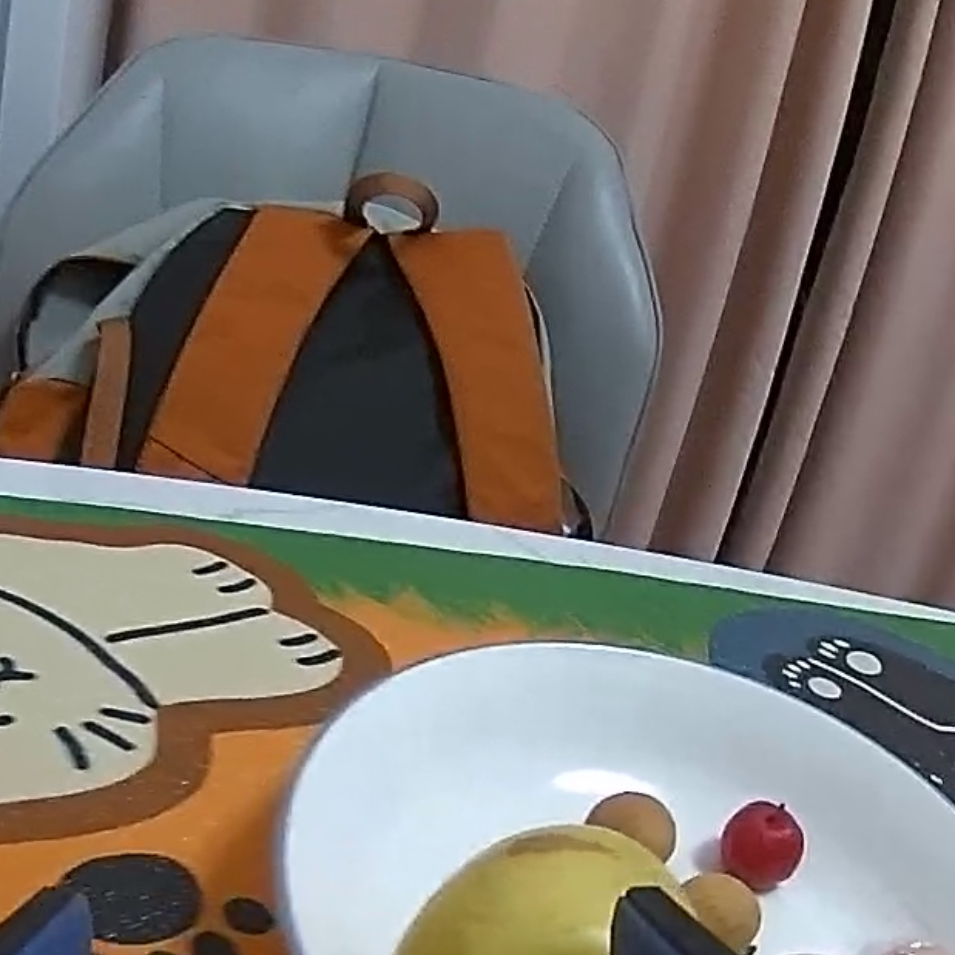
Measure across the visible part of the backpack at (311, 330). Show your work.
Actual span ≈ 34.6 cm
Edges: (33, 291), (547, 363)
Span in the image = sqrt((547 - 33)^2 + (363 - 291)^2) = 519 px
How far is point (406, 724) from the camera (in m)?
0.305
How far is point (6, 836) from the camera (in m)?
0.293
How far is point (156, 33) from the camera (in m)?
1.293
